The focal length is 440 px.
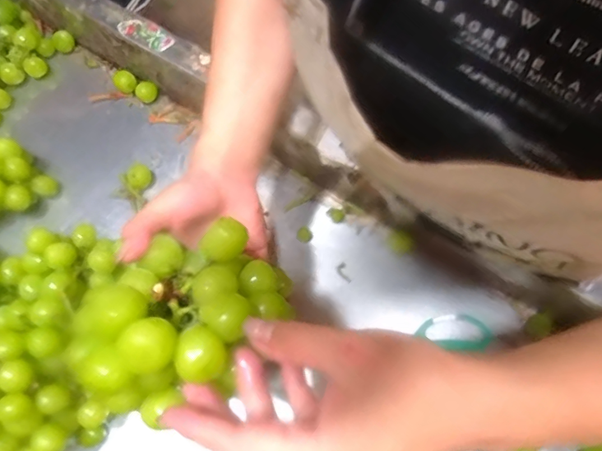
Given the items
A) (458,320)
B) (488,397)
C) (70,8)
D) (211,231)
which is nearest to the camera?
(488,397)

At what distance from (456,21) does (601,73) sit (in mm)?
59

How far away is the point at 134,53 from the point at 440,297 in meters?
0.428

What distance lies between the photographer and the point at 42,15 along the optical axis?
57.9 centimetres

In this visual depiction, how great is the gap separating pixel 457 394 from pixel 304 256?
0.959 feet

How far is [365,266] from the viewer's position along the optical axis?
46.8cm

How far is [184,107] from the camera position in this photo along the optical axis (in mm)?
543

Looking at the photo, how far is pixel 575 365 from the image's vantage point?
204 mm

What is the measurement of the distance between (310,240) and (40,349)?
0.865ft

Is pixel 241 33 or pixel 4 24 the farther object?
pixel 4 24

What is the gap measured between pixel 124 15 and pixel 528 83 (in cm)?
46.3

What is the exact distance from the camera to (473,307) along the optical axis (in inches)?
17.45

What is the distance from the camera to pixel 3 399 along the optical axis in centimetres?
36.0

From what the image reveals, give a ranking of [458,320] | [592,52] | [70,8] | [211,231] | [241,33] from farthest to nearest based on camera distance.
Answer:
[70,8], [458,320], [241,33], [211,231], [592,52]

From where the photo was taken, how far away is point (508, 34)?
0.564 ft

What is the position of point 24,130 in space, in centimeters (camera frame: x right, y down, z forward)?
(-33.9, -11.6, 55.6)

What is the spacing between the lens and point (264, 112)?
0.360 metres

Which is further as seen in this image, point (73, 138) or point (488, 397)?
point (73, 138)

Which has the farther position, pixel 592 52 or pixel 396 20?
pixel 396 20

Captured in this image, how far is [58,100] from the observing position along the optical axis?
570mm

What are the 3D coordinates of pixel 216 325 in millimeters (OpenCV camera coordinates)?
(-46, 54, 243)

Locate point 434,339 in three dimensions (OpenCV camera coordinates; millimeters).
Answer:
(132, 112, 436)

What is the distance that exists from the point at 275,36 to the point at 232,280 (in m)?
0.197
